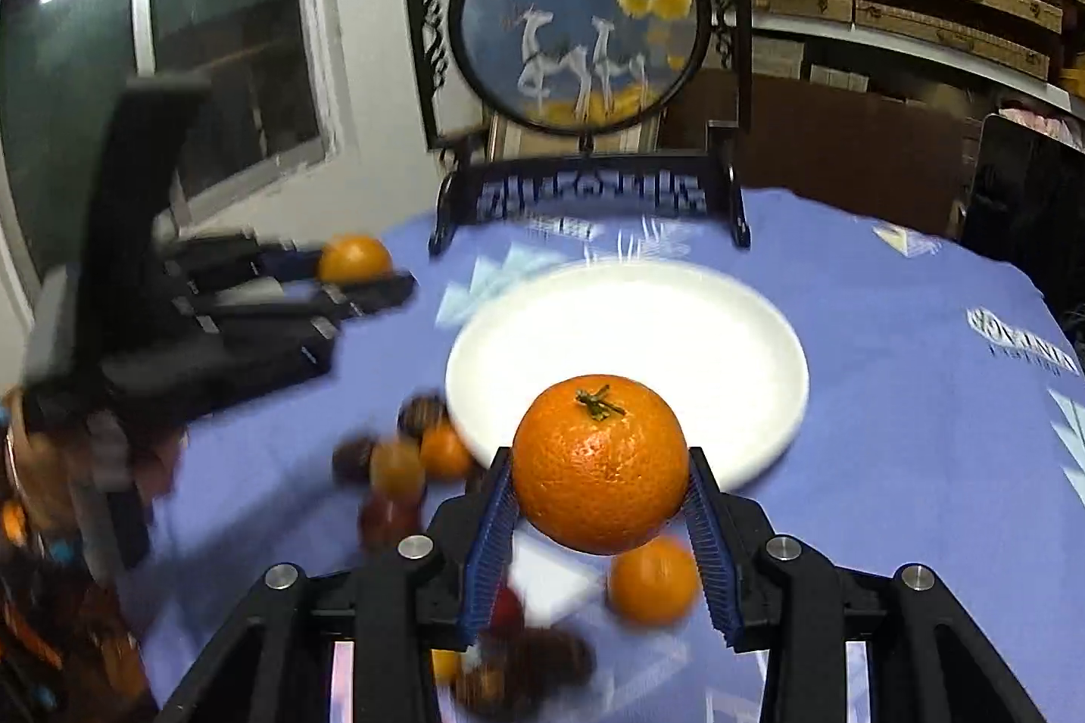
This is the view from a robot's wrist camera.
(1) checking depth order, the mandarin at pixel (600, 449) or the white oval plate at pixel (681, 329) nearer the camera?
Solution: mandarin
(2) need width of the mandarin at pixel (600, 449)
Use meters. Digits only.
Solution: 0.04
